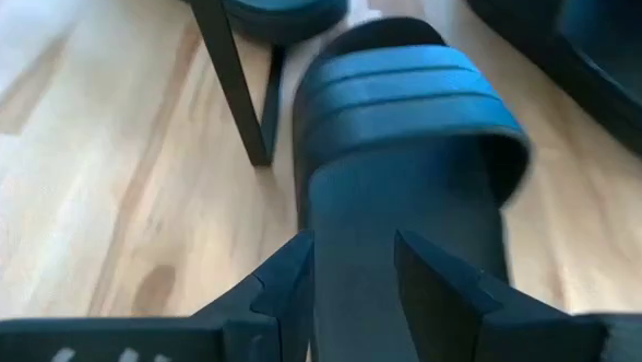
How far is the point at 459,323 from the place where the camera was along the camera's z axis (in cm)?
6.5

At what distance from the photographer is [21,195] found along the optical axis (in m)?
0.196

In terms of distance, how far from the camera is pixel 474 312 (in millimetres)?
60

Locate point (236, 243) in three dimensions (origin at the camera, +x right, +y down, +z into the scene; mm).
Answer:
(-43, 31, 179)

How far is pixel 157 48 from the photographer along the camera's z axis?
0.251 m

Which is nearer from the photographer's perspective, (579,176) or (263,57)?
(579,176)

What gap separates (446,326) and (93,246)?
179 mm

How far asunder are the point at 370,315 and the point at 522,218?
0.096m

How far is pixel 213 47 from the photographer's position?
12.7cm

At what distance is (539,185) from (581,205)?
0.073 ft

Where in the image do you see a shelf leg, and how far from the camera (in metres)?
(232, 73), 0.138 metres

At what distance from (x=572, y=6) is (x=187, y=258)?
28.0 centimetres

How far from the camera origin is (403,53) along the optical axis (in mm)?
159

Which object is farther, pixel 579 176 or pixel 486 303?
pixel 579 176

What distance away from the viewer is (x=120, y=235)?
18.2cm

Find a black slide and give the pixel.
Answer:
(407,149)

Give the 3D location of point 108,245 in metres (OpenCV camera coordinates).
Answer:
(-0.108, 0.033, 0.180)

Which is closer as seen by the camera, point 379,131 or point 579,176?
point 379,131

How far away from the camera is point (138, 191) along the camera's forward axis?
195 mm
